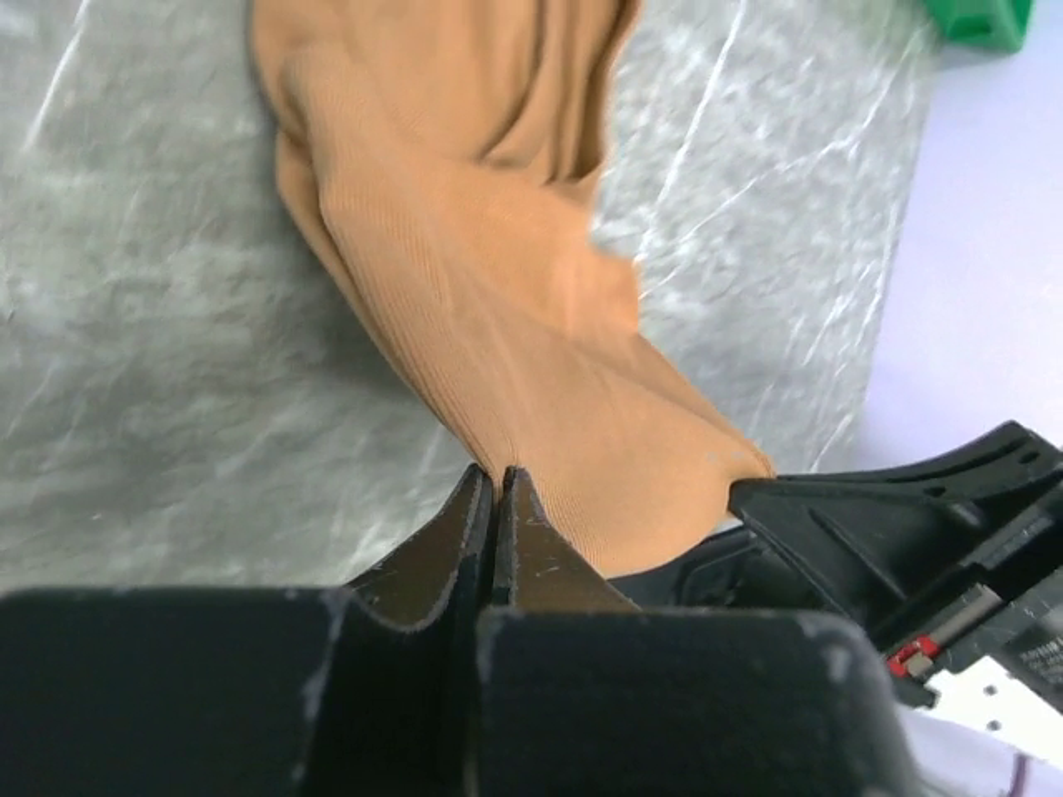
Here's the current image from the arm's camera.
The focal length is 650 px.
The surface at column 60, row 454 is 0.0 centimetres above the work surface.
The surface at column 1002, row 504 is 19.4 centimetres above the work surface.
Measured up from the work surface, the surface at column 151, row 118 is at 0.0 centimetres.
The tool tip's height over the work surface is 12.2 centimetres.
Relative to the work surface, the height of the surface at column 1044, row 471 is 20.3 centimetres.
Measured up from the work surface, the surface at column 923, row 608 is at 18.0 centimetres.
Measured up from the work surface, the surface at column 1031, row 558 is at 20.6 centimetres.
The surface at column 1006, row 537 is 19.8 centimetres above the work surface.
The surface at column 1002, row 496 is 19.3 centimetres above the work surface.
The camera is 22.4 centimetres above the work surface.
